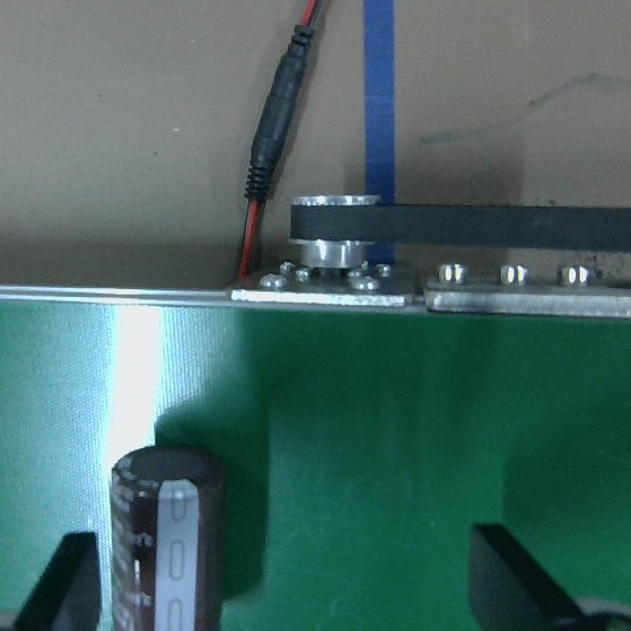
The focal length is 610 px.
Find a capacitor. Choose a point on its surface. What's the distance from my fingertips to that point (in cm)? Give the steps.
Where the fingertips would meet: at (280, 540), depth: about 16.0 cm
Capacitor: at (168, 489), depth: about 15.1 cm
Ahead = object depth - fingertip depth = 15.1 - 16.0 = -0.9 cm
Right of the fingertips: about -2.8 cm
Down from the fingertips: about -1.6 cm
Total distance = sqrt(ahead^2 + right^2 + down^2) = sqrt((-0.9)^2 + (-2.8)^2 + (-1.6)^2) = 3.3 cm
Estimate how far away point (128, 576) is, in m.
0.157
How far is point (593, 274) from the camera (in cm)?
20.0
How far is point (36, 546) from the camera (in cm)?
19.3
